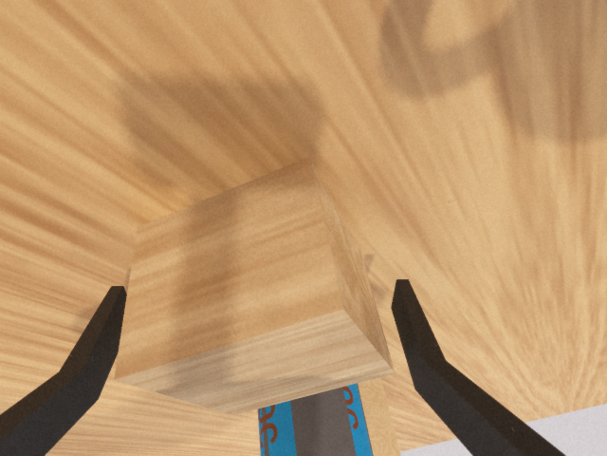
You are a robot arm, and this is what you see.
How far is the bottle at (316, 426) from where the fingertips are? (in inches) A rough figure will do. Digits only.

3

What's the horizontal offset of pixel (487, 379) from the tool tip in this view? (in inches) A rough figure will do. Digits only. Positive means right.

+7

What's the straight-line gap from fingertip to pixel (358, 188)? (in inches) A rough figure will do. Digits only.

2

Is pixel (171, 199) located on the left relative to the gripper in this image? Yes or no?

yes

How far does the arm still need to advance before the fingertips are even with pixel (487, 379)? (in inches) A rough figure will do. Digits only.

4

